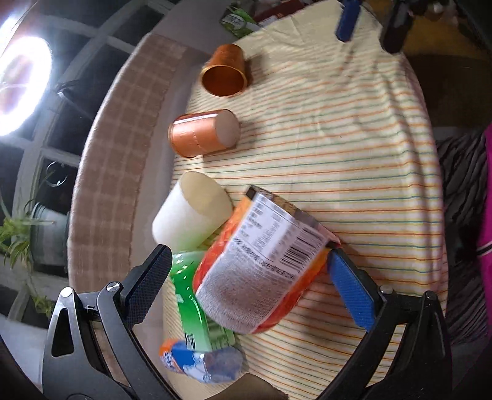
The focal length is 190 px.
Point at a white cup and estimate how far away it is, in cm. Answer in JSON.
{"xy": [191, 211], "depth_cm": 18.5}
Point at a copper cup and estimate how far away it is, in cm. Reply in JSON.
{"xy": [225, 72], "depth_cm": 27.4}
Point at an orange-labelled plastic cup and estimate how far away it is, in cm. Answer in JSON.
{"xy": [197, 135], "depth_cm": 23.3}
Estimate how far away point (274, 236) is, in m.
0.102
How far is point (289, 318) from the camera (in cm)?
15.4
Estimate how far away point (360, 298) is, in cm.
6.5
